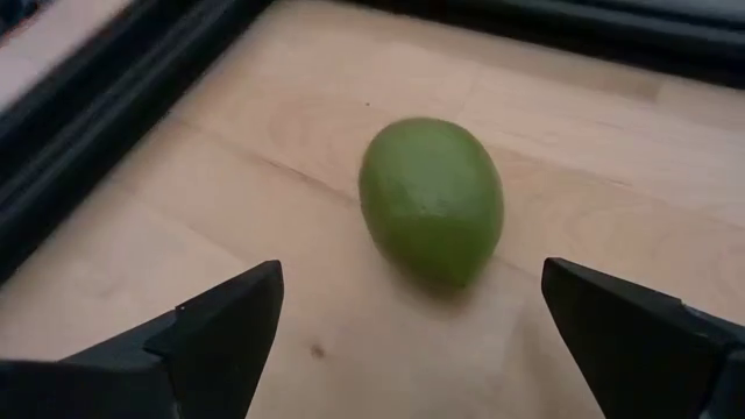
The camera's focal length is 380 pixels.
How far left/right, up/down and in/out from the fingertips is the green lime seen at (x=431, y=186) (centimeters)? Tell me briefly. You'd move 0.6 centimeters right, 2.5 centimeters up and 0.9 centimeters forward.
